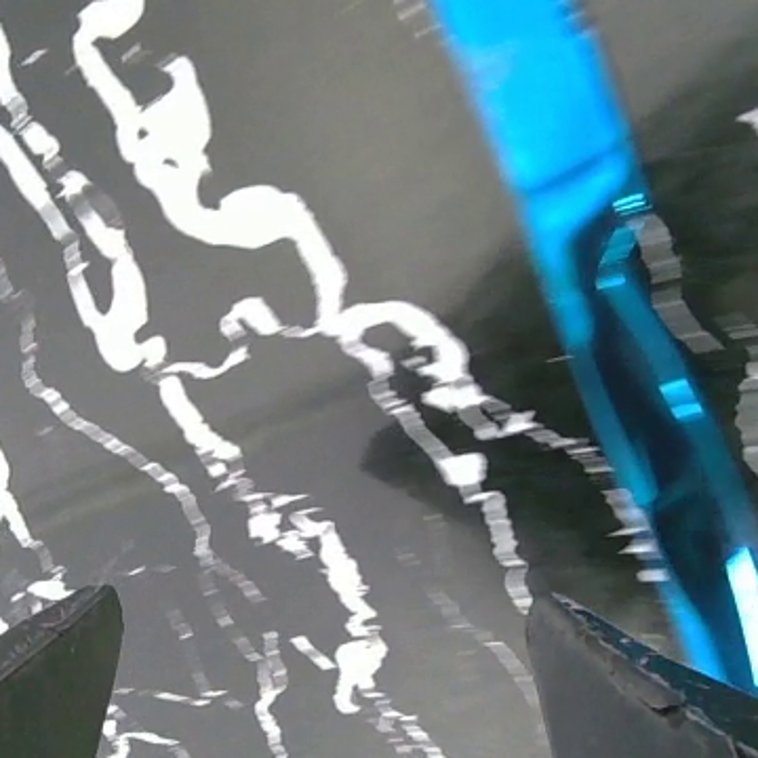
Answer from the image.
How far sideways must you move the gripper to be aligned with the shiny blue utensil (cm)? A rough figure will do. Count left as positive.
-4
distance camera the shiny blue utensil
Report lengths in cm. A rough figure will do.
14
